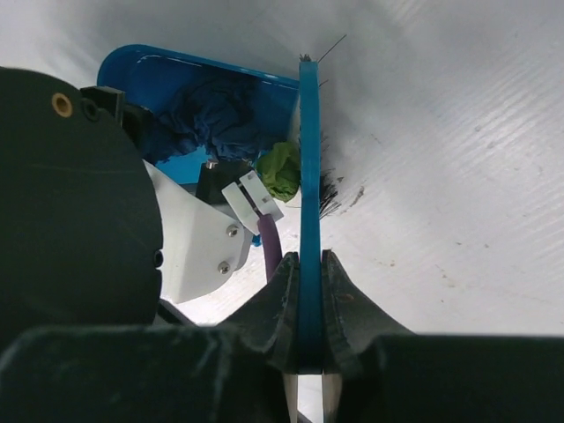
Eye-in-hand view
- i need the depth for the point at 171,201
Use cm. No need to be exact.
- 15 centimeters
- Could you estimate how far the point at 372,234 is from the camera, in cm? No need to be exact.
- 26 centimeters
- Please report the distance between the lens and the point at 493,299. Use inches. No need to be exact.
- 10 inches
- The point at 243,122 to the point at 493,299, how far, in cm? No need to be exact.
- 20 centimeters
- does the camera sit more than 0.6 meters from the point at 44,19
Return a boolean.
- False
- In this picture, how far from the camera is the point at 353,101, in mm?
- 216 millimeters
